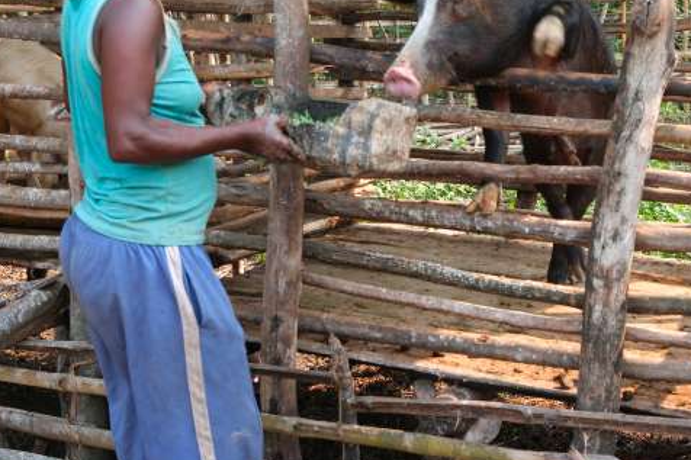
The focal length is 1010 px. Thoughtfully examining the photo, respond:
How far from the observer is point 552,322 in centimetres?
334

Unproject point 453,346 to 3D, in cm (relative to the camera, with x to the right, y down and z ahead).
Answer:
(38, 41, 354)

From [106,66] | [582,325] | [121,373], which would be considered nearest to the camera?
[106,66]

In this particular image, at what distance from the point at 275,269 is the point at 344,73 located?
1336 mm

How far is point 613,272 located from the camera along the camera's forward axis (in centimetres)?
307

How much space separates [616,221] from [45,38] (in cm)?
229

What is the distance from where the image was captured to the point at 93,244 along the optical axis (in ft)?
7.97

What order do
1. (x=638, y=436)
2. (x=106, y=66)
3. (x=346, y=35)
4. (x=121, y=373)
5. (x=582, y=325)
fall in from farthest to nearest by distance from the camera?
1. (x=346, y=35)
2. (x=638, y=436)
3. (x=582, y=325)
4. (x=121, y=373)
5. (x=106, y=66)

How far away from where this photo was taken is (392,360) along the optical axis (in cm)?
374

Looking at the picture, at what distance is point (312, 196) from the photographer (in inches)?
143

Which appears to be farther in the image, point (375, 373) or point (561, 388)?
point (375, 373)

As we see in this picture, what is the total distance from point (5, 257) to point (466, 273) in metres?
2.33

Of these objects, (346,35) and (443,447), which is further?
(346,35)

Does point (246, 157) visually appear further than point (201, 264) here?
Yes

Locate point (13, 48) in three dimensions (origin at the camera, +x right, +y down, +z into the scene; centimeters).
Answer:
(-201, -110, 632)

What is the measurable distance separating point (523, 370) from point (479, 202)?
75 cm

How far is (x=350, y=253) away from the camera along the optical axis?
3795mm

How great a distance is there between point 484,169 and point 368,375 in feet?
8.47

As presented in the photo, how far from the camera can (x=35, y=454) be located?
4.31 m

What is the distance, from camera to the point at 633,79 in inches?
117

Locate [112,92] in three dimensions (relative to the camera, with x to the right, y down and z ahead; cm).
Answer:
(-48, -29, 216)

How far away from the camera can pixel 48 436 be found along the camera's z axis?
423cm

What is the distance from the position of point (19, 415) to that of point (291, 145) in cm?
249
